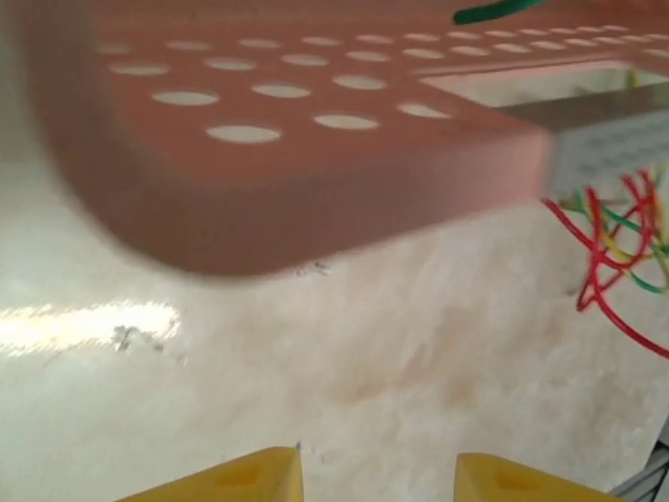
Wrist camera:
Along the camera's viewing axis, pixel (66, 248) is 13.2 cm out.
Along the camera's viewing axis, pixel (319, 481) is 22.0 cm out.
Along the camera's viewing axis, pixel (268, 29) is 13.5 cm out.
